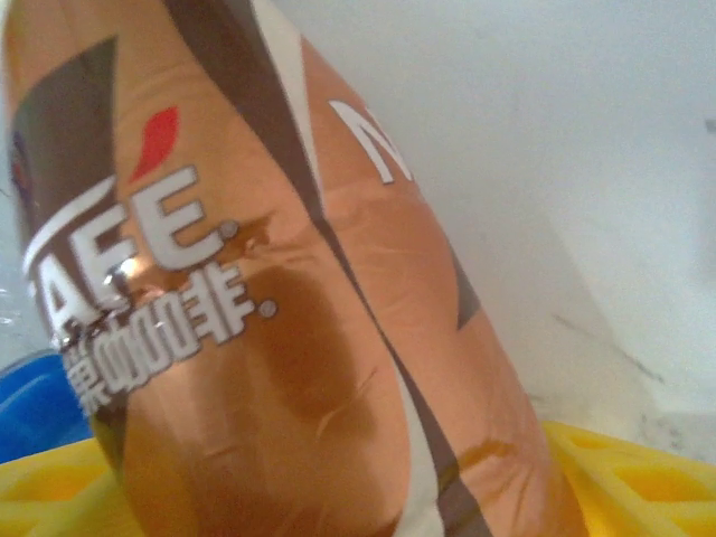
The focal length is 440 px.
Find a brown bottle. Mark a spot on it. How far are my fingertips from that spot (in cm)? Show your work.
Where the fingertips would meet: at (360, 442), depth ≈ 9.3 cm
Brown bottle: at (280, 313), depth ≈ 5.3 cm
Forward = object depth − fingertip depth = 5.3 − 9.3 = -4.0 cm
Right of the fingertips ≈ -1.0 cm
Down from the fingertips ≈ -3.1 cm
Total distance = √(forward² + right² + down²) = √((-4.0)² + (-1.0)² + (-3.1)²) = 5.2 cm
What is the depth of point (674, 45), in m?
0.078
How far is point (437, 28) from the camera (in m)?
0.086
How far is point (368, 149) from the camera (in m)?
0.062
